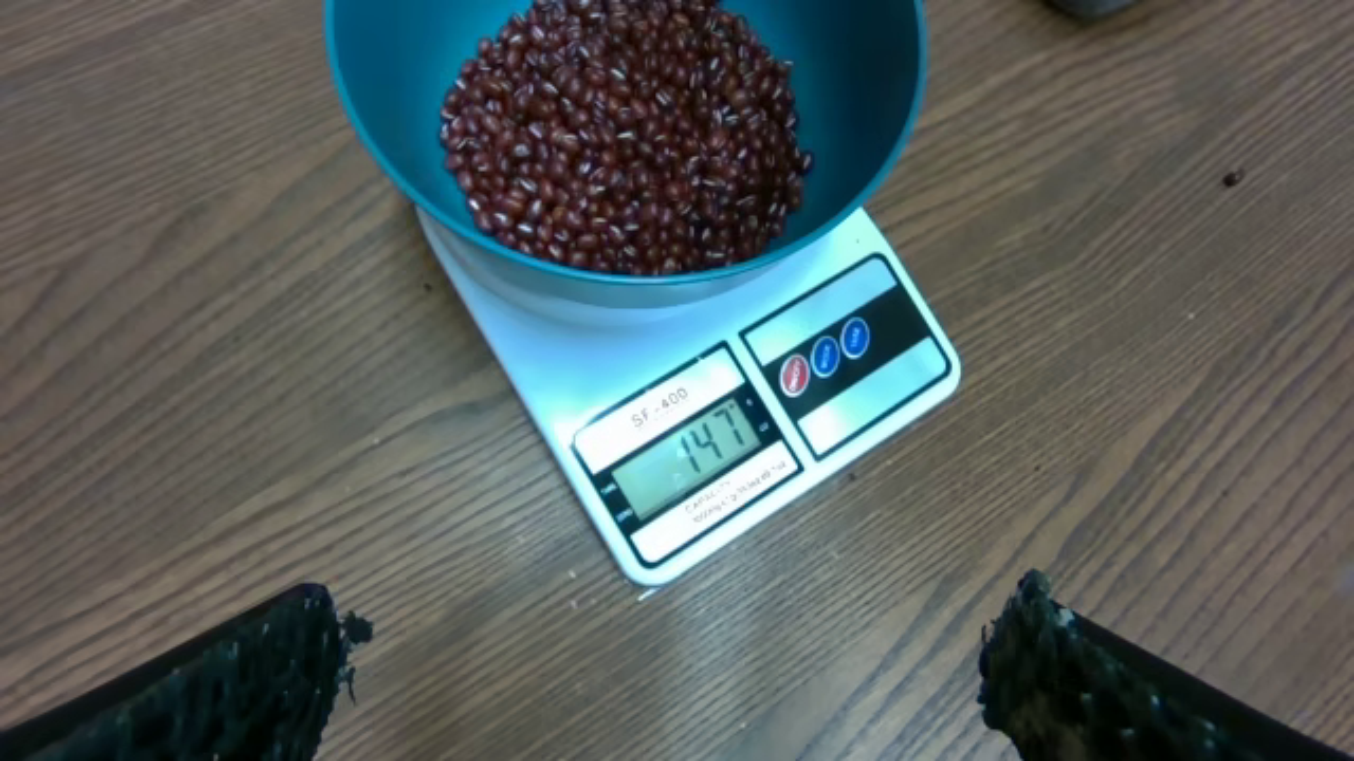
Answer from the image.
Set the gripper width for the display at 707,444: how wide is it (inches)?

The display at 707,444: about 0.8 in.

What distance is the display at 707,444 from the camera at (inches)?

That's 9.7 in.

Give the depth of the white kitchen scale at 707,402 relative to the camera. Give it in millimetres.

Looks like 250 mm.

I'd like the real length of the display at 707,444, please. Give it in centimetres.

That's around 5.2 cm.

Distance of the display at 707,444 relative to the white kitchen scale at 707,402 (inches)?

Around 0.6 in, point to point.

